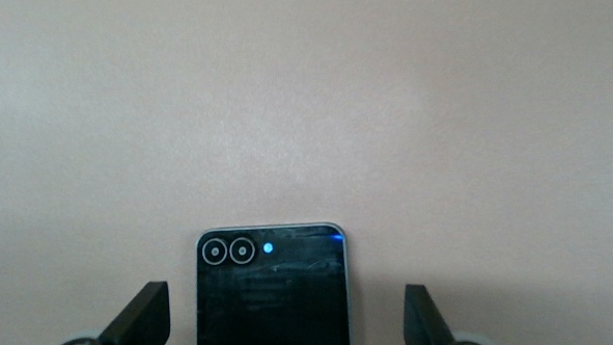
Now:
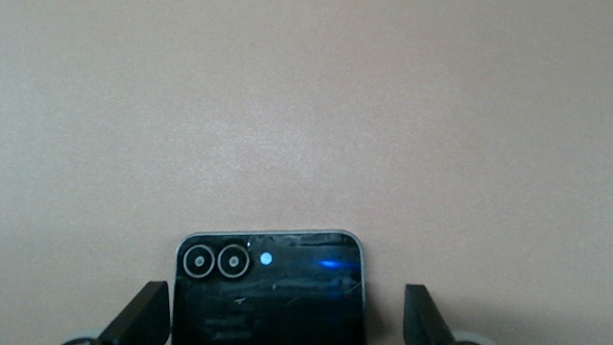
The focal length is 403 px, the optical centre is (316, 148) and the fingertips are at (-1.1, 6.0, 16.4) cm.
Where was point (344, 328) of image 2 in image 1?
[332, 302]
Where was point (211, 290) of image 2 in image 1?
[225, 274]
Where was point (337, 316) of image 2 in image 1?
[326, 292]
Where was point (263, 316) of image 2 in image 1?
[267, 293]
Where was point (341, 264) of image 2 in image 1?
[328, 250]
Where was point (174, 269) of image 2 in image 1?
[195, 258]
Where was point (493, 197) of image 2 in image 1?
[455, 192]
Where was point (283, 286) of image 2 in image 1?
[282, 269]
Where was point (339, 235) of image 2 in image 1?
[326, 227]
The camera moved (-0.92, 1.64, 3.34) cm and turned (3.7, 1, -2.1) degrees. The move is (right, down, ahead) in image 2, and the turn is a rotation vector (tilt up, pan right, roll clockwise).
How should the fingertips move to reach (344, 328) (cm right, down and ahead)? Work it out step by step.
In image 1: (332, 302)
Lens distortion: small
Corrected for the turn = (332, 302) rotated by (-3.7, -1, 2.1) degrees = (319, 333)
Parallax in x = 319 - 344 = -25 px
Pixels from centre = 319 - 316 = 3 px
Depth = (focal length * move right - pixels from centre * move ahead) / parallax = (403 * (-0.92) - 3 * 3.34) / (-25) = (-370.76 - 10.02) / (-25) = -380.78 / (-25) = 15.2 cm
Right of the camera = (x - centre x) * depth / focal length = (344 - 316) * 15.2 / 403 = 1.1 cm
Down from the camera = (y - centre y) * depth / focal length = (328 - 148) * 15.2 / 403 = 6.8 cm
From the fingertips = (right, down, depth) - fingertips = (1.1, 6.8, 15.2) - (-1.1, 6.0, 16.4) = (2.2, 0.8, -1.2) cm
Between the fingers? maybe
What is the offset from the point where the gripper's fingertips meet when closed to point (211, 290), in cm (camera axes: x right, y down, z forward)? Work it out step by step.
In image 1: (225, 274)
Lens distortion: small
Corrected for the turn = (225, 274) rotated by (-3.7, -1, 2.1) degrees = (210, 300)
Parallax in y = 300 - 290 = 10 px
Pixels from centre = 300 - 148 = 152 px
Depth = (focal length * move down - pixels from centre * move ahead) / parallax = (403 * 1.64 - 152 * 3.34) / 10 = (660.92 - 507.68) / 10 = 153.24 / 10 = 15.3 cm
Right of the camera = (x - centre x) * depth / focal length = (211 - 316) * 15.3 / 403 = -4.0 cm
Down from the camera = (y - centre y) * depth / focal length = (290 - 148) * 15.3 / 403 = 5.4 cm
From the fingertips = (right, down, depth) - fingertips = (-4.0, 5.4, 15.3) - (-1.1, 6.0, 16.4) = (-2.9, -0.6, -1.1) cm
Between the fingers? maybe
